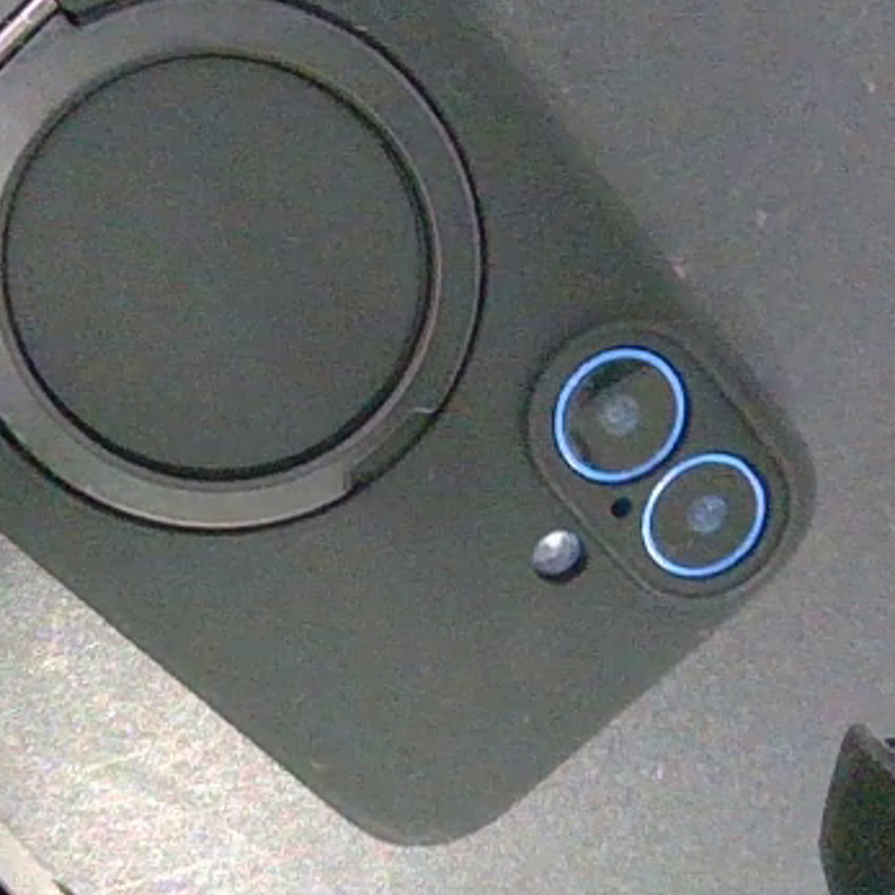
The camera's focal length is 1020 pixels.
[request] Can you tell how far the black phone case at <380, 638> is from the camera? A rough figure will do.
[reply] 14 cm.
